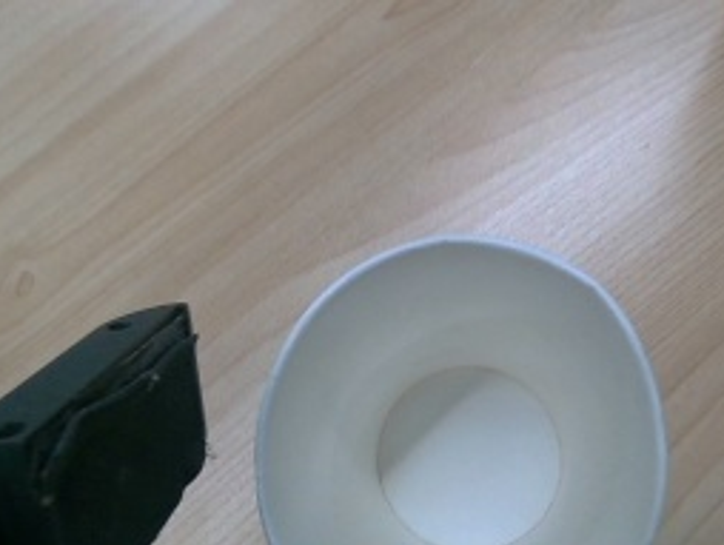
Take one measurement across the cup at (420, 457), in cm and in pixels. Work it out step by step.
Actual size ≈ 7.0 cm
Edges: (257, 457), (665, 457)
Apparent size = 665 - 257 = 408 px
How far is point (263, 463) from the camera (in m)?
0.110
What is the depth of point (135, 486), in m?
0.077
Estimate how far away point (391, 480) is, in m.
0.184
